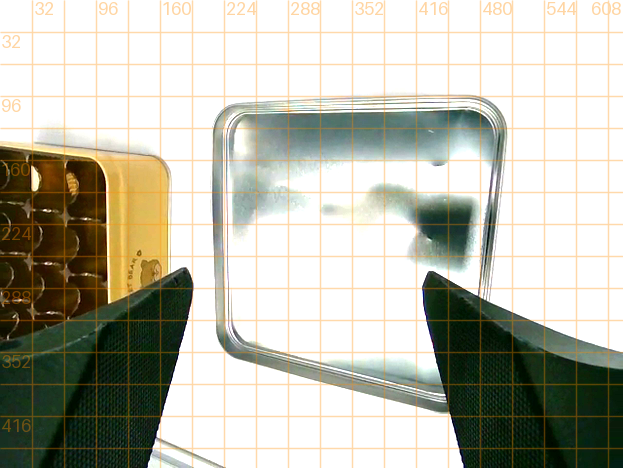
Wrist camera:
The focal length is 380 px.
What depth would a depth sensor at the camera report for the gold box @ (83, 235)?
About 28cm.

